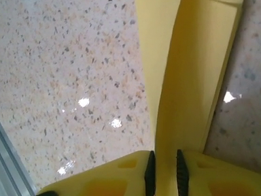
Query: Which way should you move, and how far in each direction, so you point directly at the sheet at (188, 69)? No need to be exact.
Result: Right 7 millimeters, up 31 millimeters
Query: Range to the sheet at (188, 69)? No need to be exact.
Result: 89 millimeters
